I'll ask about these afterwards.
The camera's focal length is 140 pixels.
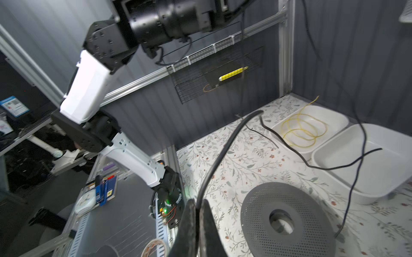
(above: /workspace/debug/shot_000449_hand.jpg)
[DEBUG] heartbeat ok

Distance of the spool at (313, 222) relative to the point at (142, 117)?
27.8 inches
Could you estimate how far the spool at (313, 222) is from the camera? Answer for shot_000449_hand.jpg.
13.3 inches
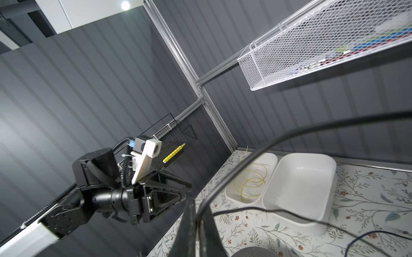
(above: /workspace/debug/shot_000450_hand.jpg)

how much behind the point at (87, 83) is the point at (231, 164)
8.0 inches
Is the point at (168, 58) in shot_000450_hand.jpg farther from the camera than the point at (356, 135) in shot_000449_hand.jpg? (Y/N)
Y
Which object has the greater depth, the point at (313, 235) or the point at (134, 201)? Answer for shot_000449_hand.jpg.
the point at (134, 201)
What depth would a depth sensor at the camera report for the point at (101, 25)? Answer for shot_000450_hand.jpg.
26.1 inches
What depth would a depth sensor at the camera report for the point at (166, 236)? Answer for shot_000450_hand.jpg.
26.6 inches
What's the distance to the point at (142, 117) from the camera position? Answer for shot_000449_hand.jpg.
28.0 inches
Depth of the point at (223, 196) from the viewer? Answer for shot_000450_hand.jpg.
26.4 inches
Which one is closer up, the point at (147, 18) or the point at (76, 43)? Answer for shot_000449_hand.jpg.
the point at (147, 18)
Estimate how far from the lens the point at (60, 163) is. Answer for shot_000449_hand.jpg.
40.4 inches
